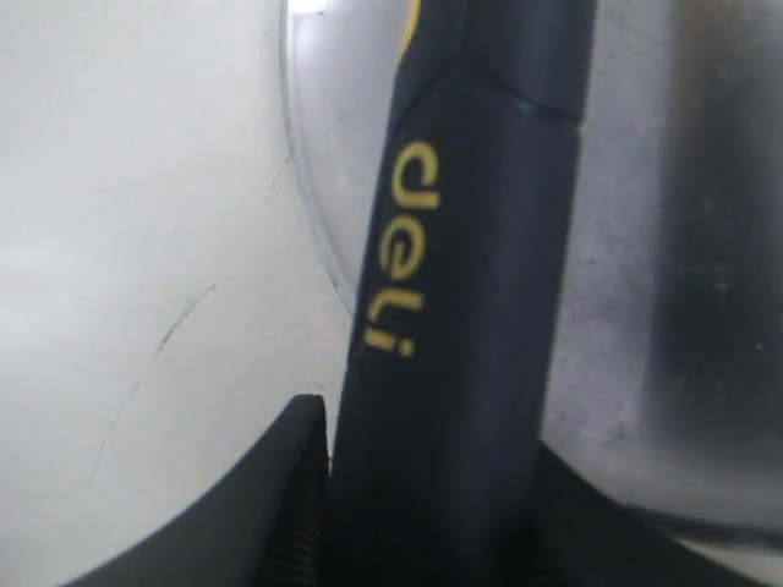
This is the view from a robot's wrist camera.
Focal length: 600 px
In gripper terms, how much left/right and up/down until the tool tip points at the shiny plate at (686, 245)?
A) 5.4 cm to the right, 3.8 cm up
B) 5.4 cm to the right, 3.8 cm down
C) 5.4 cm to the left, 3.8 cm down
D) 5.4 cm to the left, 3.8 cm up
A) 5.4 cm to the right, 3.8 cm up

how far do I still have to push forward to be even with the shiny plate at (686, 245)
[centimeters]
0.6 cm

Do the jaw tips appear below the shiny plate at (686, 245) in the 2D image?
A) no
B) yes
B) yes

